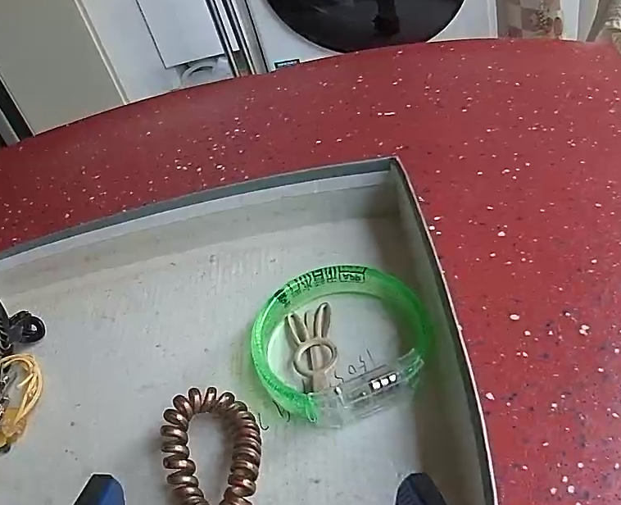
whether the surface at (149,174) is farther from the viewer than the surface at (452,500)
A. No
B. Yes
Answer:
B.
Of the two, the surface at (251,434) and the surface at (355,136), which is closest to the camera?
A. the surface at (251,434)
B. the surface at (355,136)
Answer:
A.
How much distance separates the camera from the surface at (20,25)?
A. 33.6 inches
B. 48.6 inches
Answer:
A.
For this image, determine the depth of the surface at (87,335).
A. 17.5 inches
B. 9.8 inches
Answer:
B.
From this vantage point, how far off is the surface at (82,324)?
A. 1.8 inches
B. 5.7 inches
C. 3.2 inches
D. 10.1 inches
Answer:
D.
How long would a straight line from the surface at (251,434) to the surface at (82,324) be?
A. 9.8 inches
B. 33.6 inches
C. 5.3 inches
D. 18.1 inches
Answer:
C.
